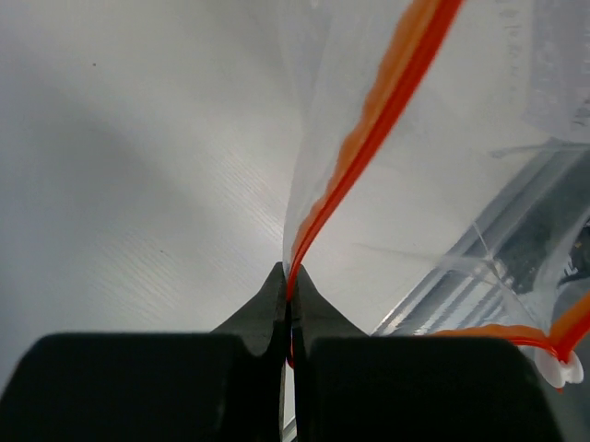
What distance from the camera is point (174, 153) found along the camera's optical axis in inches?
11.39

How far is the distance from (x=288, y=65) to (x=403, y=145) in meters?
0.133

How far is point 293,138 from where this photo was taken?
1.036ft

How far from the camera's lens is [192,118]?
28.9 cm

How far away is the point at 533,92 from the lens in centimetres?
38.7

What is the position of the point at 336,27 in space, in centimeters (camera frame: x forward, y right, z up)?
(31.0, 3.4, 17.2)

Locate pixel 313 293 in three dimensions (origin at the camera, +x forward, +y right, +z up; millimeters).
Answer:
(106, 5, -20)

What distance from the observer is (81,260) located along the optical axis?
0.283 m

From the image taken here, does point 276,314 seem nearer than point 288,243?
Yes

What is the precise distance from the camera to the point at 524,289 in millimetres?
430

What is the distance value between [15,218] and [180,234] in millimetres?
119

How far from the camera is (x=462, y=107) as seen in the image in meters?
0.363

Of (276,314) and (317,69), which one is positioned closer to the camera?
(276,314)

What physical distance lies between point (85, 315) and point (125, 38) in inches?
8.66

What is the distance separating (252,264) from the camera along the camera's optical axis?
325 mm

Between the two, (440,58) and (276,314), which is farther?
(440,58)

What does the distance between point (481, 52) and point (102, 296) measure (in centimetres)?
42.2

